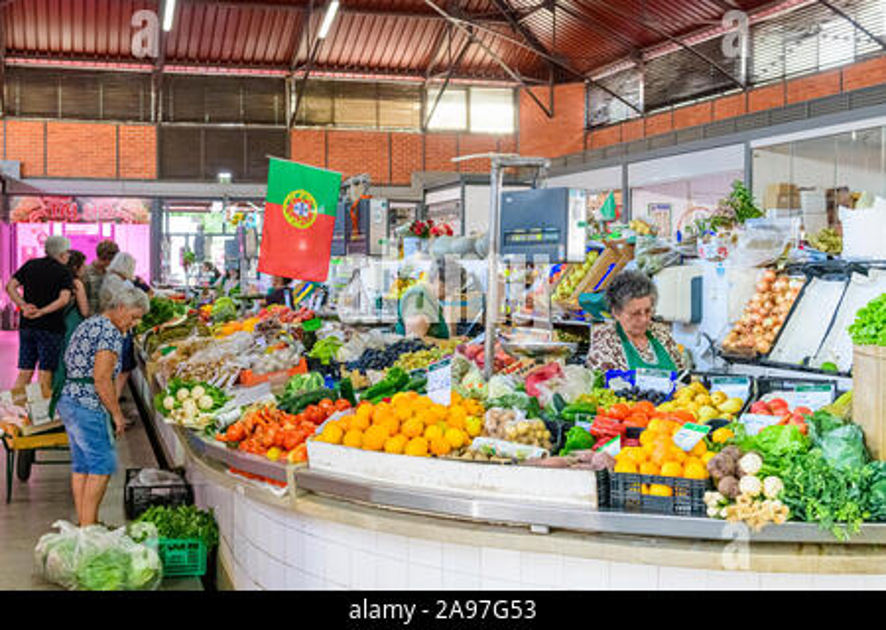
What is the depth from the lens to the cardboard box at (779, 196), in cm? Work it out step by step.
Opposite edges: (764, 196), (800, 196)
Actual span across the line of sight ≈ 36.1 cm
Span in the image = 800 − 764 = 36 px
Focal length ≈ 990 px
Depth = focal length × actual span ÷ span in the image = 990 × 36.1 ÷ 36 = 992.8 cm
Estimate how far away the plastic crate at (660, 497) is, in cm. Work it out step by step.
Opposite edges: (597, 490), (704, 499)
Actual span across the line of sight ≈ 29.8 cm
Span in the image = √((704 − 597)² + (499 − 490)²) = 107 px
Depth = focal length × actual span ÷ span in the image = 990 × 29.8 ÷ 107 = 275.7 cm
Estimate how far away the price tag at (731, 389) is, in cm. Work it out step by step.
Opposite edges: (710, 383), (751, 389)
Actual span across the line of sight ≈ 14.9 cm
Span in the image = √((751 − 710)² + (389 − 383)²) = 41 px
Depth = focal length × actual span ÷ span in the image = 990 × 14.9 ÷ 41 = 359.8 cm
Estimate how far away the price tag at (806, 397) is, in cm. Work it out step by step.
Opposite edges: (783, 396), (835, 398)
Actual span across the line of sight ≈ 17.5 cm
Span in the image = √((835 − 783)² + (398 − 396)²) = 52 px
Depth = focal length × actual span ÷ span in the image = 990 × 17.5 ÷ 52 = 333.2 cm
